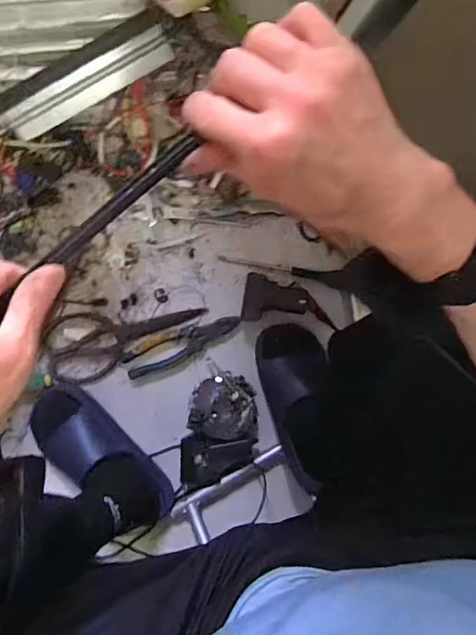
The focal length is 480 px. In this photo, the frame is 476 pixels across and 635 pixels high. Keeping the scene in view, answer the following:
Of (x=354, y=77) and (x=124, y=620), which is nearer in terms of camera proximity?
(x=354, y=77)

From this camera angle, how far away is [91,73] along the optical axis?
729 millimetres

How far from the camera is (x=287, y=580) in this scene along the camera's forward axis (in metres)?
0.441

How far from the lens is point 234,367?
0.815 metres

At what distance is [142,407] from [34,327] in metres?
0.501

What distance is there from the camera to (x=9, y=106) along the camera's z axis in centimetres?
72.1

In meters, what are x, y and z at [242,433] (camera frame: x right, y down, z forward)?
(0.008, 0.191, 0.795)

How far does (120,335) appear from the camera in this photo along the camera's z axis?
0.784 meters

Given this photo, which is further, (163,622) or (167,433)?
(167,433)

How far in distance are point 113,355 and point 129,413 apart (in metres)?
0.099

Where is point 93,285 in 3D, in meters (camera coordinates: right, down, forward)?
(-0.235, -0.051, 0.781)

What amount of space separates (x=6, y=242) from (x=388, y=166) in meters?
0.663

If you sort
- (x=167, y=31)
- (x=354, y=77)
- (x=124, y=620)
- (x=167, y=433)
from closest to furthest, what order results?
(x=354, y=77) → (x=124, y=620) → (x=167, y=31) → (x=167, y=433)

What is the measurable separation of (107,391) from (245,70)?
623mm

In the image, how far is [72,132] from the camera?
745 millimetres

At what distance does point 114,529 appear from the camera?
663 mm

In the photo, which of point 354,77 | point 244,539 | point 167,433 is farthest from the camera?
point 167,433

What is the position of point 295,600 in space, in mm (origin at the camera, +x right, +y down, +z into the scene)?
(43, 211, 359)

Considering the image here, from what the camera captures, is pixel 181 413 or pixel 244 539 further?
pixel 181 413

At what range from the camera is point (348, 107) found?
0.251 m

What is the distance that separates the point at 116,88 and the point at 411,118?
448mm

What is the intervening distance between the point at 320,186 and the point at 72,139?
60.4cm

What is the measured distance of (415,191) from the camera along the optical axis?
0.892 feet
